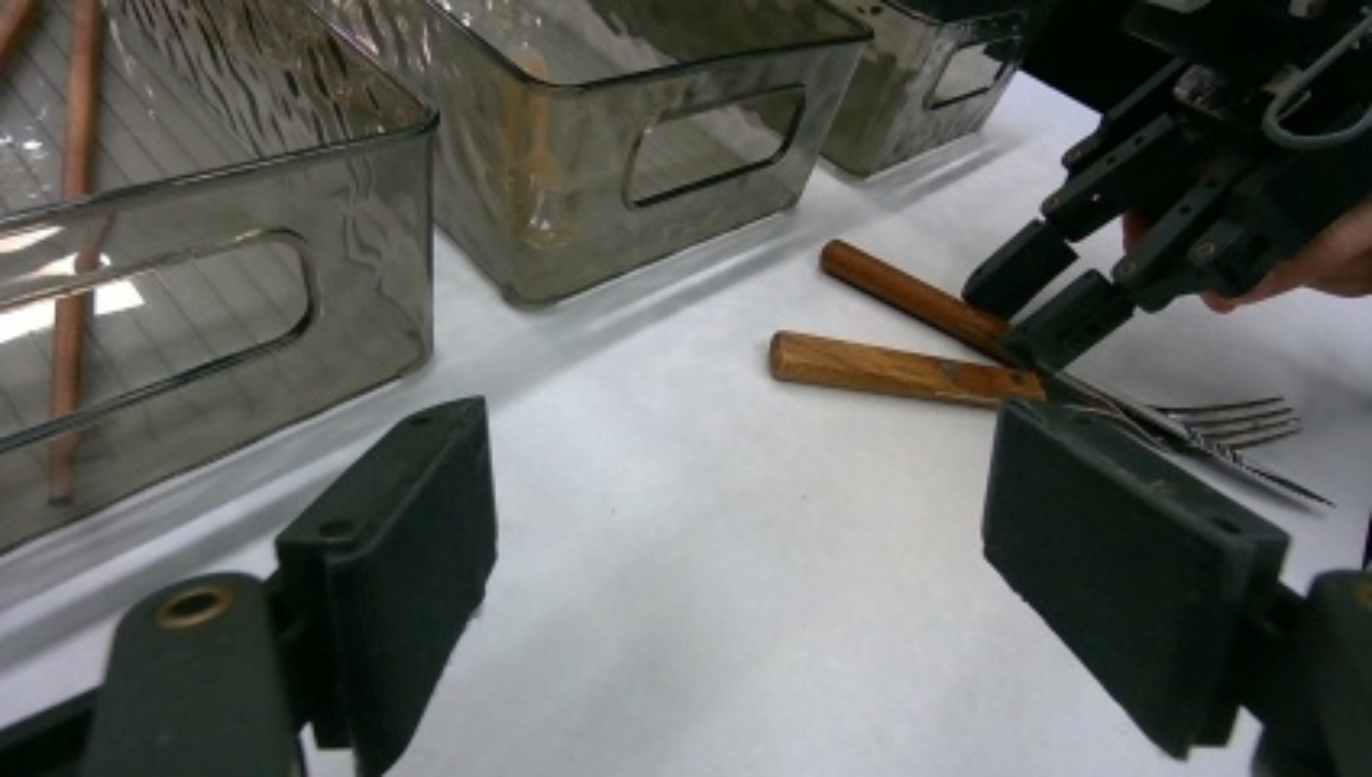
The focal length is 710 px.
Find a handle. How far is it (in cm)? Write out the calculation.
Position in the image: (975, 328)
Edge pixels: (824, 253), (998, 339)
Apparent span = sqrt((998 - 824)^2 + (339 - 253)^2) = 194 px
Actual span: about 7.4 cm
Depth = focal length * actual span / apparent span = 710 * 7.4 / 194 = 27.1 cm
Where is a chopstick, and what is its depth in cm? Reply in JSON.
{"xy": [69, 370], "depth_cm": 16.8}
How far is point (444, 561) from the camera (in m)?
0.081
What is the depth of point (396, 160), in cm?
14.8
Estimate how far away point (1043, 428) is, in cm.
8.7
